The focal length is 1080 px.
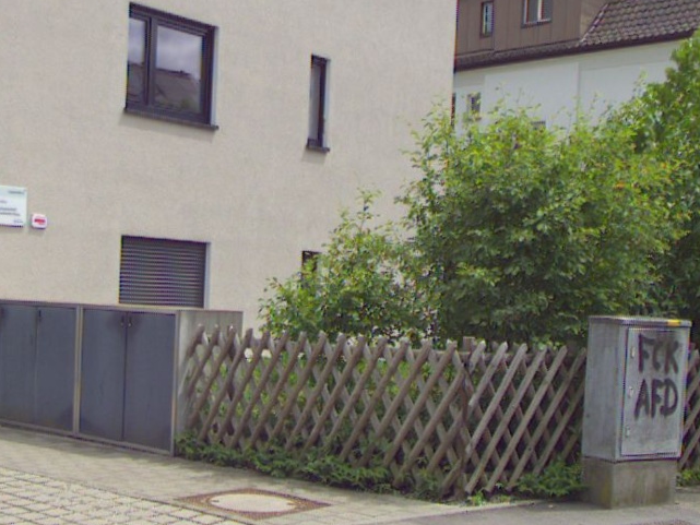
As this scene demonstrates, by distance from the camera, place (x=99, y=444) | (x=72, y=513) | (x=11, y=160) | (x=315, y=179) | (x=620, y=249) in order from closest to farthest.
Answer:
(x=72, y=513) < (x=620, y=249) < (x=99, y=444) < (x=11, y=160) < (x=315, y=179)

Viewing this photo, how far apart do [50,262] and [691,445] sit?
23.4 feet

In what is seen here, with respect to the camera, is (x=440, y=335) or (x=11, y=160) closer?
(x=440, y=335)

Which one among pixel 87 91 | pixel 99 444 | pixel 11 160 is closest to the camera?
pixel 99 444

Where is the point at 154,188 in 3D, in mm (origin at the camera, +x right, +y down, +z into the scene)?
(-2523, -923, 13669)

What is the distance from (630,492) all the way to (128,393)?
14.2 feet

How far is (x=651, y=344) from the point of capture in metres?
8.09

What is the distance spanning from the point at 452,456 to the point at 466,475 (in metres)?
0.17

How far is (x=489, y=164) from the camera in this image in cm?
861

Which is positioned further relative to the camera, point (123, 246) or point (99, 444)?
point (123, 246)

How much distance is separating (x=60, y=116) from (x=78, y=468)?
564cm

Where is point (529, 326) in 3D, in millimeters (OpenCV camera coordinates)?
(1340, 483, 8549)

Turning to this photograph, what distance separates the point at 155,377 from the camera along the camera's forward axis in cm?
939

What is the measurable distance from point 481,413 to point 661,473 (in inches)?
54.6

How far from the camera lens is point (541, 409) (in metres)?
8.18

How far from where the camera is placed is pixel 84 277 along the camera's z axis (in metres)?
12.7

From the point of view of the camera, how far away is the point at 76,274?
499 inches

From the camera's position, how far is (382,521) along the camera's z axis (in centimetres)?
671

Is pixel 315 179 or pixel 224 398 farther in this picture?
pixel 315 179

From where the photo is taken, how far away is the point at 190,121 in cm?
1415

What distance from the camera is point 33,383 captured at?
10407 mm

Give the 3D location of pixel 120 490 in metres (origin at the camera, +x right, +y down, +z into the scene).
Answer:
(-1.60, 1.52, 7.28)

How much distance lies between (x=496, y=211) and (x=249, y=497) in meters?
2.94
